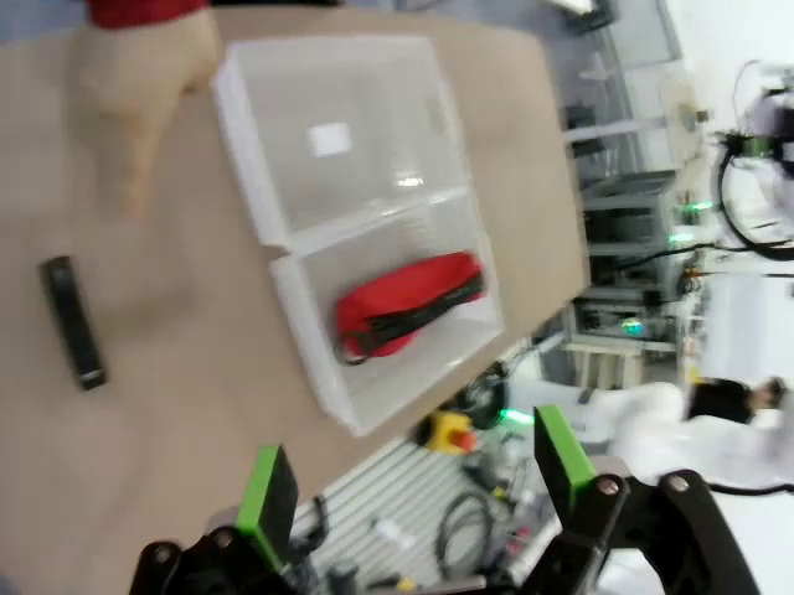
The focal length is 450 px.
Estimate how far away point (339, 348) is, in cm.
55.8
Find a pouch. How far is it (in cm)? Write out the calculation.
Pixel: (410, 304)
Edge pixels: (394, 270), (420, 329)
Size in pixels = √((420 − 394)² + (329 − 270)²) = 64 px
True size ≈ 7.8 cm
Distance from the camera = focal length × true size ÷ size in pixels = 450 × 7.8 ÷ 64 = 54.8 cm
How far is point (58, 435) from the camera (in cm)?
31.0
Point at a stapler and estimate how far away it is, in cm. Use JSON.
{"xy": [71, 321], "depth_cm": 31.1}
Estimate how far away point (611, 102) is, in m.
3.408
